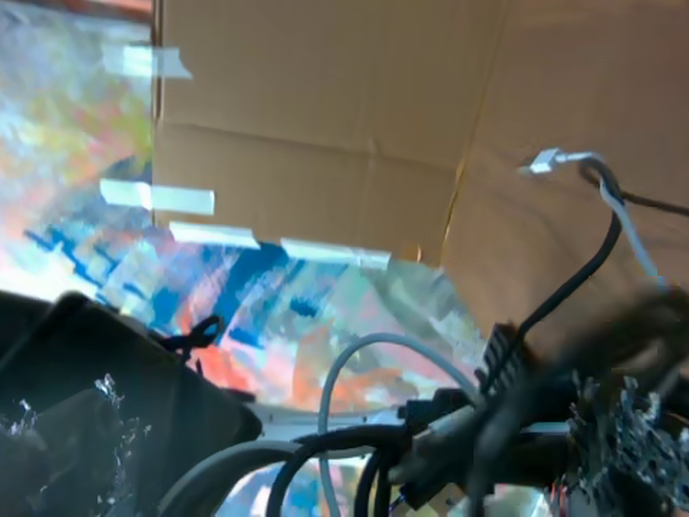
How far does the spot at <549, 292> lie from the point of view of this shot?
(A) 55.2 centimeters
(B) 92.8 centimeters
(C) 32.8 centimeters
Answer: A
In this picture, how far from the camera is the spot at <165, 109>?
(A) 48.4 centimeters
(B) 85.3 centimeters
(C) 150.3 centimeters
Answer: B
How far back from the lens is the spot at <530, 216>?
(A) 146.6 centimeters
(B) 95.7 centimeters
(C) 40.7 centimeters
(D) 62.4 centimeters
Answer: D
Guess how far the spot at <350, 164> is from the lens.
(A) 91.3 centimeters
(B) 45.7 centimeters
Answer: A
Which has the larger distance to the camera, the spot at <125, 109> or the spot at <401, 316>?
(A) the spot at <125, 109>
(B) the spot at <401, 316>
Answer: B
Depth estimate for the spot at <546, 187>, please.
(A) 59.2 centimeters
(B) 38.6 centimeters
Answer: A
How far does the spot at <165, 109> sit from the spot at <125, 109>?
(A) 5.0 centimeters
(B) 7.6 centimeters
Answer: B
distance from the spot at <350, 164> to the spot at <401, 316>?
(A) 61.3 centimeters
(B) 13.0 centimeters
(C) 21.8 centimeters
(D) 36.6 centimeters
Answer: D
